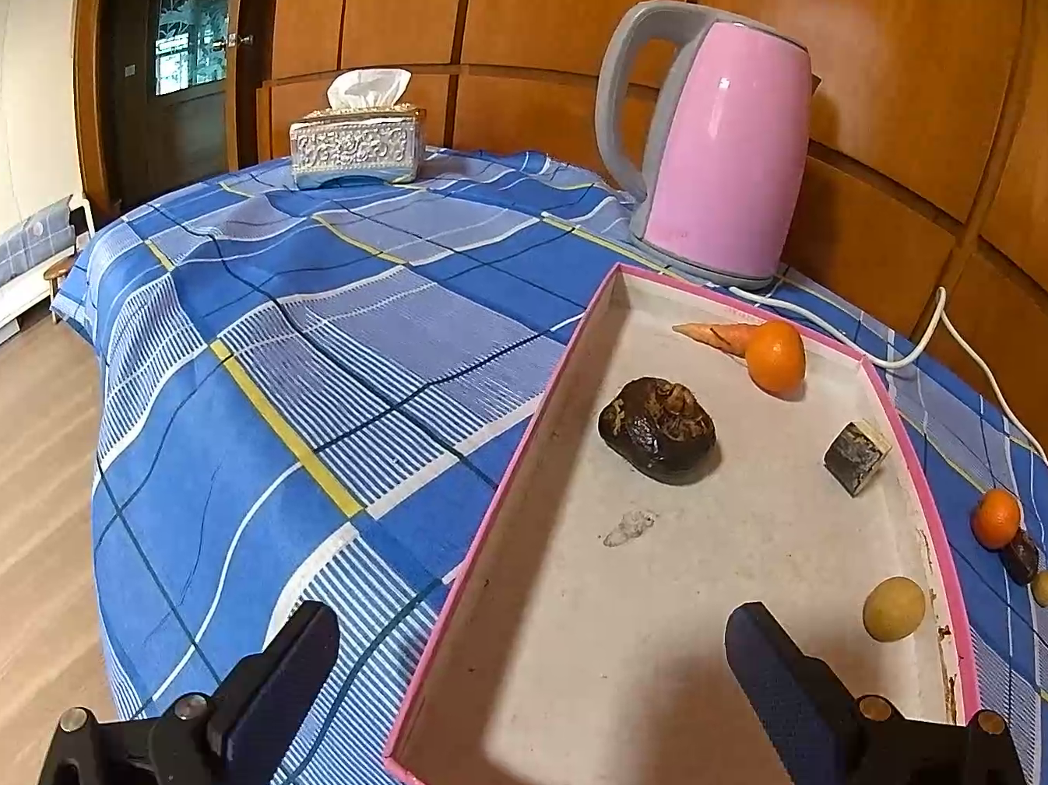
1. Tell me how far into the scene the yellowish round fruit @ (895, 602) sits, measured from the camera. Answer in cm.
Close to 13.8 cm.
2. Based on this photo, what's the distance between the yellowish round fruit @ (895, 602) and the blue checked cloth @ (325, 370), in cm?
approx 27.6 cm
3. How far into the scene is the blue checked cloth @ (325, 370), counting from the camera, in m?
Its depth is about 0.222 m.
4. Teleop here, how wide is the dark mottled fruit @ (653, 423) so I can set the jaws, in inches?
1.8 in, roughly.
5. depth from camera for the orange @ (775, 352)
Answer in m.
About 0.238 m.
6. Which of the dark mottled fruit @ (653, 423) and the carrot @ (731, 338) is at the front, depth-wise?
the dark mottled fruit
